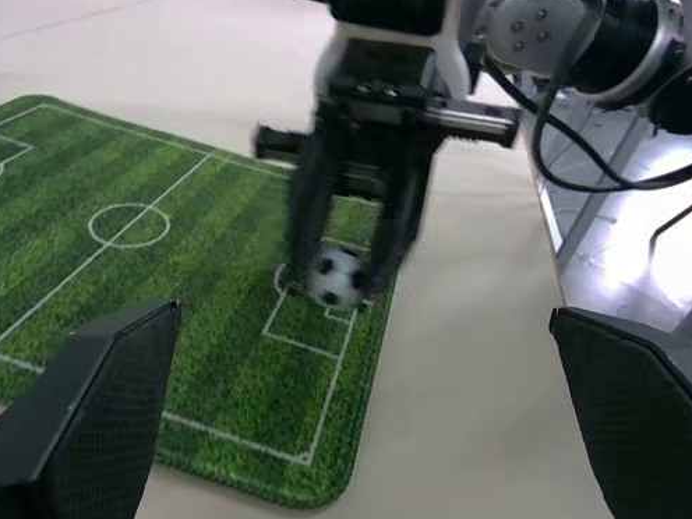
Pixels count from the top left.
Depth to pixel (99, 98), please.
=> 34.5 cm
How much depth separates pixel (441, 487) from the ball at (335, 276)?
=> 2.7 cm
Check whether pixel (505, 267) lies at a greater depth than pixel (406, 57).
=> Yes
